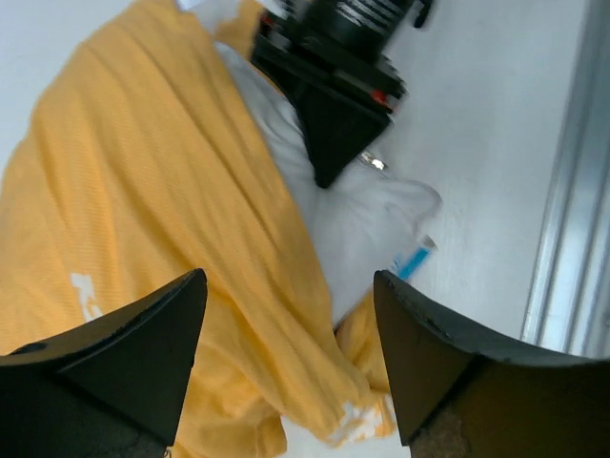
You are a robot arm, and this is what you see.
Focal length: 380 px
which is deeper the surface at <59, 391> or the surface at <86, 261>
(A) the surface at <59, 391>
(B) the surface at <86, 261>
B
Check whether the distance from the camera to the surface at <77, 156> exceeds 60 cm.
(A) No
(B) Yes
A
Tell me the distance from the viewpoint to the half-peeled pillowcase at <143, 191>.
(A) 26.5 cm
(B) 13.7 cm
A
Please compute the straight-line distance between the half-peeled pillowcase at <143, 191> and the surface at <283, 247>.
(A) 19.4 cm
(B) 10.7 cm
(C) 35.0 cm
B
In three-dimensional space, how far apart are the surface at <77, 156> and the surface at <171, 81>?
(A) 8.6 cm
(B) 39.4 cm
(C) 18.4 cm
A
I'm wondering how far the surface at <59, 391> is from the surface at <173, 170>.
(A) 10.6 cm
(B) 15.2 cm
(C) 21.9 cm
C
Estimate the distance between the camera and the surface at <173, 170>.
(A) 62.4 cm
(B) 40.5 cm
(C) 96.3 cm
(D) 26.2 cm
D
